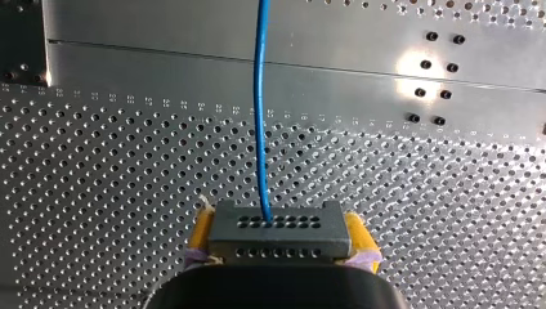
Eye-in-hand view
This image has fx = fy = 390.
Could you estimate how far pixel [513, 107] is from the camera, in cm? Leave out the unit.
44.9
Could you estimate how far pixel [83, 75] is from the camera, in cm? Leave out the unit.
43.4
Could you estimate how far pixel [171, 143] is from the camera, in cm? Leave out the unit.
46.0
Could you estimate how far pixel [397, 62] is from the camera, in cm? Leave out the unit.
43.3
